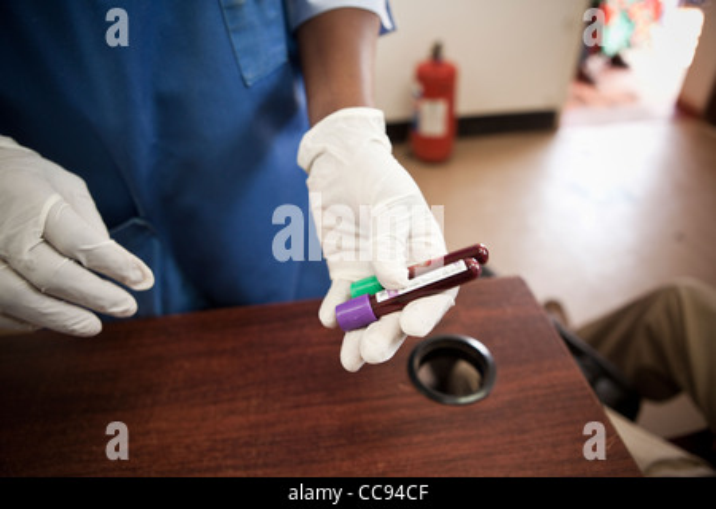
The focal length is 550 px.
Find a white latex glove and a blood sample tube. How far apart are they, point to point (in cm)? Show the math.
White latex glove: at (365, 229), depth: about 42.0 cm
Blood sample tube: at (406, 295), depth: about 34.7 cm
Difference in the image plane: about 5.1 cm
Depth difference = 42.0 - 34.7 = 7.3 cm
Total distance = sqrt(difference in the image plane^2 + depth difference^2) = sqrt(5.1^2 + 7.3^2) = 8.9 cm
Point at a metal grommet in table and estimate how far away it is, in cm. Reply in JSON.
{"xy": [452, 369], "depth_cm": 46.5}
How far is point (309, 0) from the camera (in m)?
0.49
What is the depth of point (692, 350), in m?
0.61
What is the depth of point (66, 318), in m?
0.40
